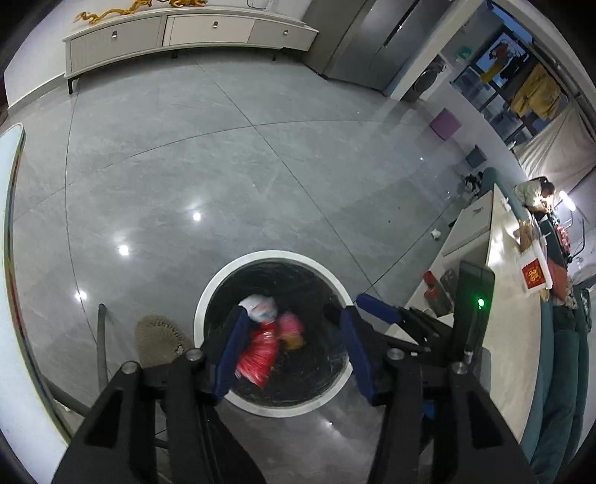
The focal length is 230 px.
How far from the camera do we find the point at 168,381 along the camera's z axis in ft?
0.208

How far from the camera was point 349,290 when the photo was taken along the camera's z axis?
2.327 ft

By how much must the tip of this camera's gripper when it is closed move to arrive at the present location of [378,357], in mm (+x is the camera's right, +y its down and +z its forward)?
(35, 9, -48)

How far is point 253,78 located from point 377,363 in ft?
5.075

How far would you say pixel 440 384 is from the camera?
6.5cm

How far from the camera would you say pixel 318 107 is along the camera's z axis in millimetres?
1190

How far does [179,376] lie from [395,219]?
3.456ft

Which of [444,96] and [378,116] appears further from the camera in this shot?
[444,96]

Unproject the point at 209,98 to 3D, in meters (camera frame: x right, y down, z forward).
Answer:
(-0.415, -0.737, 0.872)

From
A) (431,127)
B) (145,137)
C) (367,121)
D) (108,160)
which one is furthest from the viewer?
(431,127)

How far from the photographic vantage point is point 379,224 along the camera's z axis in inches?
35.72

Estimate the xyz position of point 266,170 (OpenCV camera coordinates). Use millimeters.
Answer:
(-104, -291, 791)

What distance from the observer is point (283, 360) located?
46.0 cm

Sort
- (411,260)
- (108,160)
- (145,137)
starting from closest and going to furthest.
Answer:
(108,160) → (145,137) → (411,260)

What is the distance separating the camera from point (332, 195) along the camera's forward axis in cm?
86.5

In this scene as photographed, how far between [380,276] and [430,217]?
0.649 meters

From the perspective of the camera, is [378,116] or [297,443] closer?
[297,443]

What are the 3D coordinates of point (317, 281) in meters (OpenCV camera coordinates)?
(0.038, 0.051, 0.384)

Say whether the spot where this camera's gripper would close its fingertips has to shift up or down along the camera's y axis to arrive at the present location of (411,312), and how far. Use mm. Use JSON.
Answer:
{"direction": "down", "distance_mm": 35}

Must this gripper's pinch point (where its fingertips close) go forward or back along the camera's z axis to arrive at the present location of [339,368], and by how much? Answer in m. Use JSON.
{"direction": "forward", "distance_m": 0.199}

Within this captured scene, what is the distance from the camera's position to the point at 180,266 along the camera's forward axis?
0.538 m

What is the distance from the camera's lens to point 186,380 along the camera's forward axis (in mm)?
66

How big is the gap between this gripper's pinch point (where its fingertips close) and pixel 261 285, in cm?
31.9

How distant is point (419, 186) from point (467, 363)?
139.8 cm

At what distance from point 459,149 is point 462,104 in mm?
774

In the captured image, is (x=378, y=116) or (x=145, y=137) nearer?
(x=145, y=137)

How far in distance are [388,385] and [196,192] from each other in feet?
2.319
